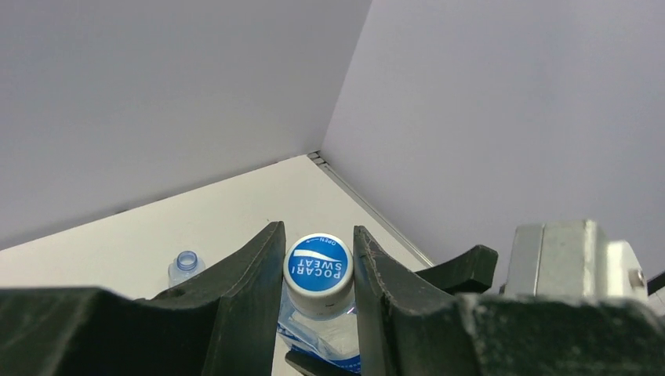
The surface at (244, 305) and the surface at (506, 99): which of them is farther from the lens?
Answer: The surface at (506, 99).
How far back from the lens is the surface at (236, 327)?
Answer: Roughly 0.072 meters.
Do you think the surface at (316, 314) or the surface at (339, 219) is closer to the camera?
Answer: The surface at (316, 314).
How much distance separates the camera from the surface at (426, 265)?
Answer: Roughly 0.918 meters.
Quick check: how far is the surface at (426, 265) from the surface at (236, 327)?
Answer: Roughly 0.908 meters.
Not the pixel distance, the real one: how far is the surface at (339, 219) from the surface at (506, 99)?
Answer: Roughly 0.498 meters.
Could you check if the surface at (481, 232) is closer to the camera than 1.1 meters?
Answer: Yes.
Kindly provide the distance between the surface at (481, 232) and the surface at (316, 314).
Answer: Roughly 0.808 meters.
